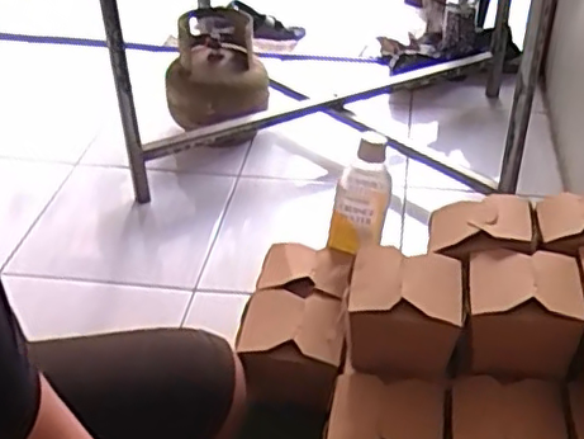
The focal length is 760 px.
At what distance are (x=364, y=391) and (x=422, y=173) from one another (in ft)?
3.729

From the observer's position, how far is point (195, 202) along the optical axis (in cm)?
199.7

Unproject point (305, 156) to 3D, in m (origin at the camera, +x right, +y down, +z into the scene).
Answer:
(0.039, -0.172, 2.088)

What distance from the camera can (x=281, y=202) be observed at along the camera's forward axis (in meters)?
2.008

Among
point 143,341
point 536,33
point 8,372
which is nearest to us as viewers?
point 8,372

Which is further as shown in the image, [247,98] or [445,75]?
[445,75]

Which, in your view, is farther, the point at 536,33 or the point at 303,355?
the point at 536,33

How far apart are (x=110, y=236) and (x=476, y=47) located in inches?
46.76

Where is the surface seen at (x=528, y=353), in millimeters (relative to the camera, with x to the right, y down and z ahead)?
(207, 117, 653)

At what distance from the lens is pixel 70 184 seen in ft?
6.534

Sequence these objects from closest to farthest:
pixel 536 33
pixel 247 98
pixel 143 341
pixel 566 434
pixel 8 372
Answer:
pixel 8 372
pixel 566 434
pixel 143 341
pixel 536 33
pixel 247 98

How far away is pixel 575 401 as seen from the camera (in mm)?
667

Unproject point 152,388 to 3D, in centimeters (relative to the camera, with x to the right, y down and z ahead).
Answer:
(-12.0, 14.7, 68.0)

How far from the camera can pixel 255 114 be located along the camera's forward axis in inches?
72.72

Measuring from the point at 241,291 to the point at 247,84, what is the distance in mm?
592

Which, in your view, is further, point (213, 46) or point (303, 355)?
point (213, 46)

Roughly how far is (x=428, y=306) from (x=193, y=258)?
4.301 ft

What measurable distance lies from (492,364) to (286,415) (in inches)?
7.54

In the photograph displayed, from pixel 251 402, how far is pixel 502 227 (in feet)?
0.934

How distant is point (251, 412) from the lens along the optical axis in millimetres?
709

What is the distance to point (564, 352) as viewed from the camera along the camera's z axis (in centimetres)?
64.8

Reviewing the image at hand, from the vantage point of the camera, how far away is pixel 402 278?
661 mm

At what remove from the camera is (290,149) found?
6.925ft
